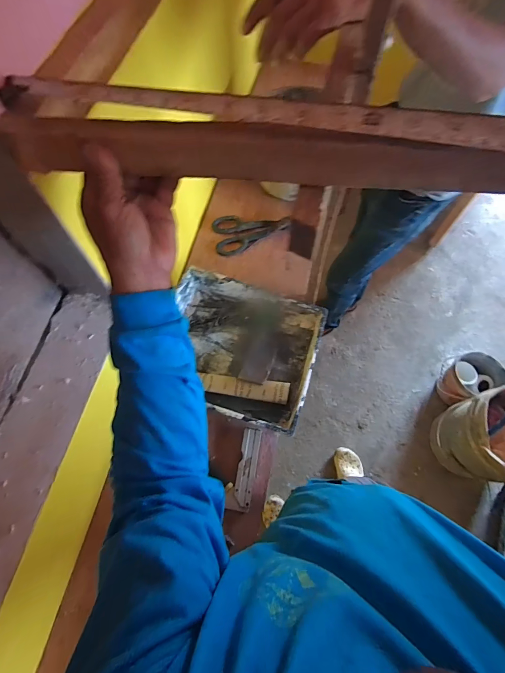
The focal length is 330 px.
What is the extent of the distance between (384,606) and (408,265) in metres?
1.74

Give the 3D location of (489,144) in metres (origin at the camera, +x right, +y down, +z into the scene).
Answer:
(0.152, -0.123, 0.213)

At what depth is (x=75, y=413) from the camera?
505 millimetres

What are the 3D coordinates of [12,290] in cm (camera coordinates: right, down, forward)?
(-34.9, -6.7, 48.3)

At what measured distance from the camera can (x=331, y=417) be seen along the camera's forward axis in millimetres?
1394

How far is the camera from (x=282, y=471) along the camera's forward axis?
1299 millimetres

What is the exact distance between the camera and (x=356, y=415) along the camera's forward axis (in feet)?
4.59

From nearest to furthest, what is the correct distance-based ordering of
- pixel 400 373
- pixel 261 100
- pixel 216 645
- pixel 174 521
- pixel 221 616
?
pixel 216 645 → pixel 221 616 → pixel 261 100 → pixel 174 521 → pixel 400 373

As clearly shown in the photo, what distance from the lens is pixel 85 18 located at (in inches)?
13.31

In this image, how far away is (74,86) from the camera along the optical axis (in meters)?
0.26

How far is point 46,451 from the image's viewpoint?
0.48 m

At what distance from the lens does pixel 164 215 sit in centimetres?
31.1

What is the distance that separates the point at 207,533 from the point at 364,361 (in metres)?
1.36

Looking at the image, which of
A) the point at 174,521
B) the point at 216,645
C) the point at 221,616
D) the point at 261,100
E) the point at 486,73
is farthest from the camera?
the point at 486,73

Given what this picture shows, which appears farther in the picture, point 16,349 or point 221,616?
point 16,349

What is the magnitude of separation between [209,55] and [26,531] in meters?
0.94

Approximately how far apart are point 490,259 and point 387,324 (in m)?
0.76

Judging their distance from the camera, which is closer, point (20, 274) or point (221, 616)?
point (221, 616)

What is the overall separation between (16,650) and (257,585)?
1.272 feet

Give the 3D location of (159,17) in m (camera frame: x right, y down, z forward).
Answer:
(-0.151, -0.519, 0.540)

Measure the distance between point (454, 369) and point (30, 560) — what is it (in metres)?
1.39

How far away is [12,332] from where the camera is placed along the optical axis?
19.75 inches

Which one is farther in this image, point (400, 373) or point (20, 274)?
point (400, 373)
